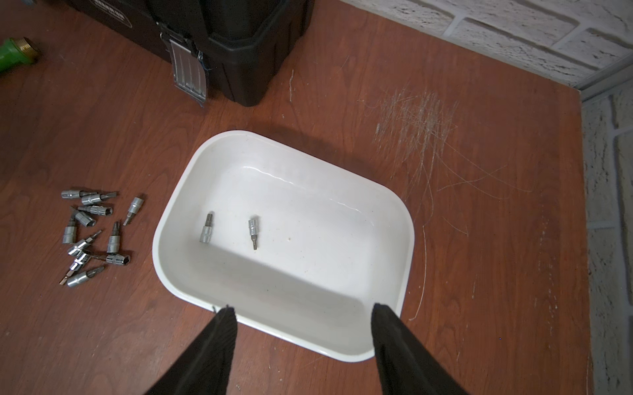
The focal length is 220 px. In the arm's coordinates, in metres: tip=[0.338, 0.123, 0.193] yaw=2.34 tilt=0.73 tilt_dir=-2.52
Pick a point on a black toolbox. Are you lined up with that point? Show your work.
Black toolbox: pixel (225, 43)
Spot straight below the gripper: (286, 278)
Error right in the image ≈ -0.070 m
Error up in the image ≈ 0.207 m
Image right, in the arm's axes = (cos(yaw), sin(yaw)) = (cos(2.34), sin(2.34)) = (-0.696, 0.718)
Image up, in the arm's axes = (-sin(yaw), cos(yaw)) = (-0.718, -0.696)
Move = error right * image right + error up * image up = -0.070 * (-0.696, 0.718) + 0.207 * (-0.718, -0.696) = (-0.100, -0.194) m
Goal = tip + move = (0.338, 0.123) + (-0.100, -0.194) = (0.238, -0.071) m
Length of the move = sqrt((-0.100)^2 + (-0.194)^2) = 0.218 m
Lined up (within 0.02 m)? 0.218 >= 0.02, so no
